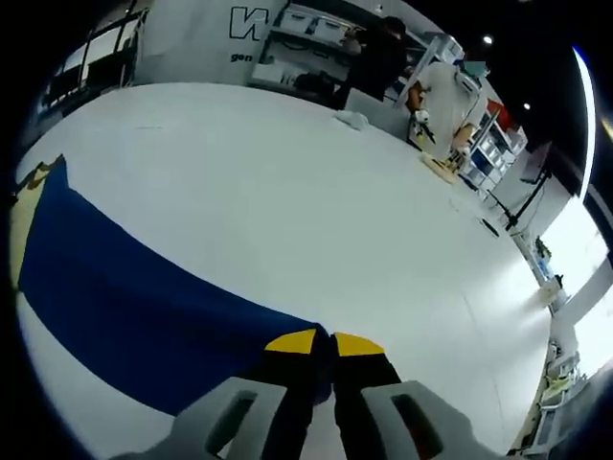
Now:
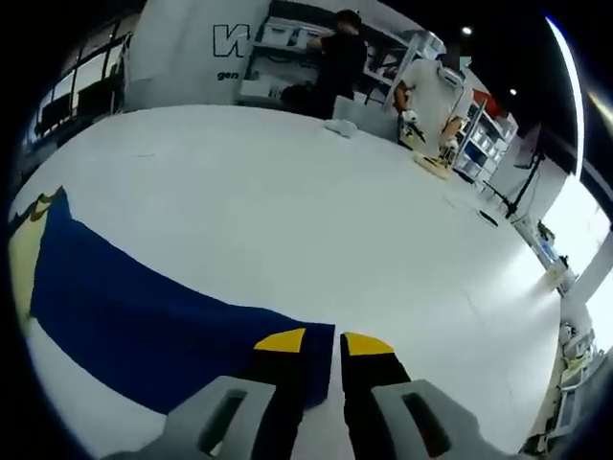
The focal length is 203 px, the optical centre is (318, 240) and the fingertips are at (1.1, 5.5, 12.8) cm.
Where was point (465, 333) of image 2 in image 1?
[459, 341]
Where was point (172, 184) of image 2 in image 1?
[178, 159]
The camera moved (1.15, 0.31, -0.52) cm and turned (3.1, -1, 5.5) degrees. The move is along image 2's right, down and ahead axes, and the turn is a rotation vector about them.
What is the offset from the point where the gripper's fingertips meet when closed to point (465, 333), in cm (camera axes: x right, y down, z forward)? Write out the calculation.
Same point in image 1: (459, 341)
Lens distortion: too large to triangulate
Depth by eye ~ 16.6 cm
Right of the camera ~ 16.5 cm
Down from the camera ~ 10.5 cm
From the fingertips = (right, down, depth) - fingertips = (16.5, 10.5, 16.6) - (1.1, 5.5, 12.8) = (15.4, 5.0, 3.8) cm
Between the fingers? no
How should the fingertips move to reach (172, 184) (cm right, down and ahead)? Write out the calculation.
Same point in image 1: (178, 159)
Lens distortion: too large to triangulate
Depth by eye ~ 20.9 cm
Right of the camera ~ -19.1 cm
Down from the camera ~ -7.3 cm
From the fingertips = (right, down, depth) - fingertips = (-19.1, -7.3, 20.9) - (1.1, 5.5, 12.8) = (-20.2, -12.8, 8.1) cm
Between the fingers? no
